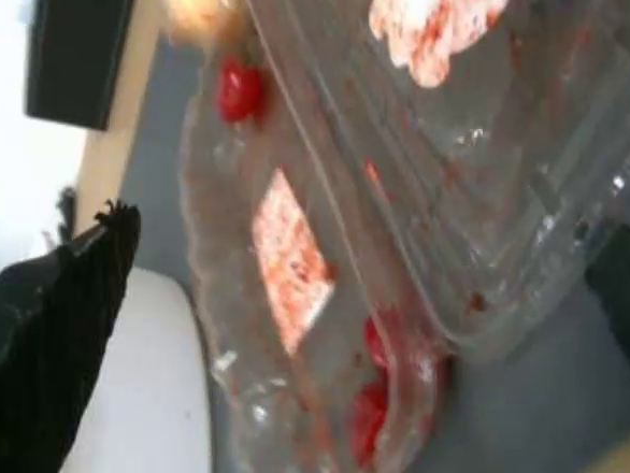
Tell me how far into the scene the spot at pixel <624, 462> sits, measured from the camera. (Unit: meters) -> 0.126 m
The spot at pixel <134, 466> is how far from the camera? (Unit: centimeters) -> 26.8 cm
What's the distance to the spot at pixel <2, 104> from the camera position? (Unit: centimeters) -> 75.9 cm
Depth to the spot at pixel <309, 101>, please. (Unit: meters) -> 0.233 m
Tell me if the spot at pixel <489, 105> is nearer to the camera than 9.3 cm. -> no
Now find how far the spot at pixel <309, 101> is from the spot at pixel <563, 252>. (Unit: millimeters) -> 126 mm
